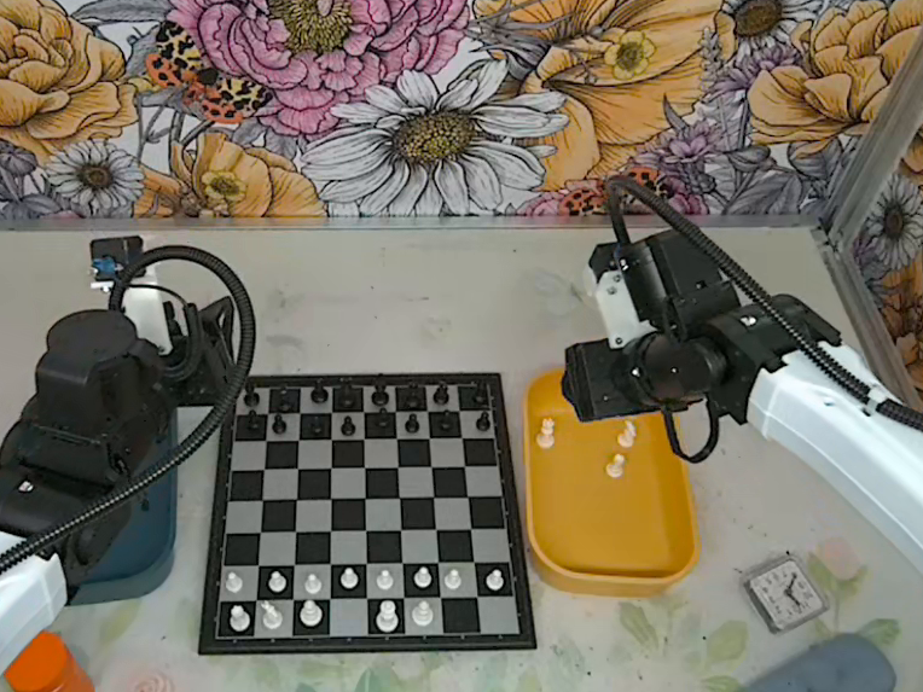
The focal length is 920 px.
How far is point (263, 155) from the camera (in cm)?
119.5
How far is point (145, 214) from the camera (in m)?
1.279
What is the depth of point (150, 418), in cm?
65.3
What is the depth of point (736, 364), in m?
0.590
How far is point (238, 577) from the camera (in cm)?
88.5
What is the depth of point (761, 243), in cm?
124.1
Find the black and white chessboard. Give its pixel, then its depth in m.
(390, 521), 0.936 m
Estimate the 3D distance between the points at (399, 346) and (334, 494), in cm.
22.3
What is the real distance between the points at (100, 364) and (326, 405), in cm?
47.8
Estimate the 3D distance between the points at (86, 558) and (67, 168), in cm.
75.8
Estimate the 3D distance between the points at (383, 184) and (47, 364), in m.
0.735
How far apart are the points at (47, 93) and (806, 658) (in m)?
1.033
